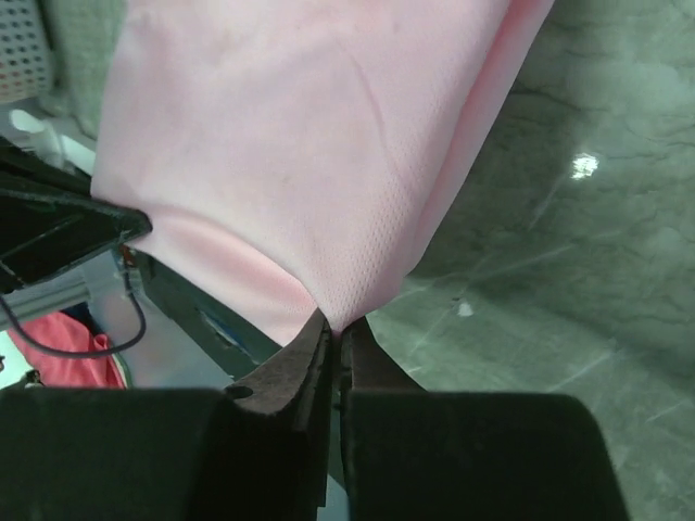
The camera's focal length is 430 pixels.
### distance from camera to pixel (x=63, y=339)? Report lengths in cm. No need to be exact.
82 centimetres.

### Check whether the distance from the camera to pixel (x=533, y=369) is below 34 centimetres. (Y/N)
Y.

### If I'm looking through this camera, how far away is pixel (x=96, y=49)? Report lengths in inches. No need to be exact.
15 inches.

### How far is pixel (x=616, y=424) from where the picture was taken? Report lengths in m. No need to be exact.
0.15 metres.

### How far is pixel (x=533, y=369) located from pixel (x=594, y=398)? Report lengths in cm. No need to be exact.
2 centimetres.

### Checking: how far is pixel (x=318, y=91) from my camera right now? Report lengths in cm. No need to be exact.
16 centimetres.

